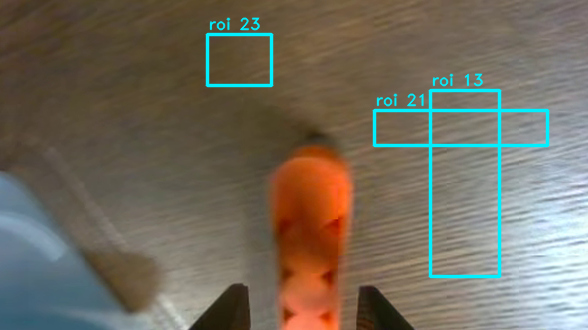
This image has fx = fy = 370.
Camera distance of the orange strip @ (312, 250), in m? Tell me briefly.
The camera is separated from the orange strip @ (312, 250) by 0.092 meters.
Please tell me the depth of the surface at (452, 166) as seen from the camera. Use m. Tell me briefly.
Looking through the camera, the surface at (452, 166) is about 0.100 meters away.
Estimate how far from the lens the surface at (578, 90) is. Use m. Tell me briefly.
The distance between the lens and the surface at (578, 90) is 0.089 meters.
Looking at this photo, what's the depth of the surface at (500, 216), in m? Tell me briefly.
The camera sees the surface at (500, 216) at a depth of 0.103 meters.
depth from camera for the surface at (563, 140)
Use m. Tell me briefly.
The range from the camera to the surface at (563, 140) is 0.093 meters.
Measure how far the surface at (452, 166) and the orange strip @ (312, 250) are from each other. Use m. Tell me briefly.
A string stretched from the surface at (452, 166) to the orange strip @ (312, 250) would measure 0.045 meters.
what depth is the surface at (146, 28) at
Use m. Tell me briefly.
Seen from the camera, the surface at (146, 28) lies at a depth of 0.102 meters.
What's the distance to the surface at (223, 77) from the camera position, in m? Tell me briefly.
In this image, the depth of the surface at (223, 77) is roughly 0.103 meters.
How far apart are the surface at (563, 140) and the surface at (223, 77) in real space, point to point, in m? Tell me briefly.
The distance from the surface at (563, 140) to the surface at (223, 77) is 0.092 meters.
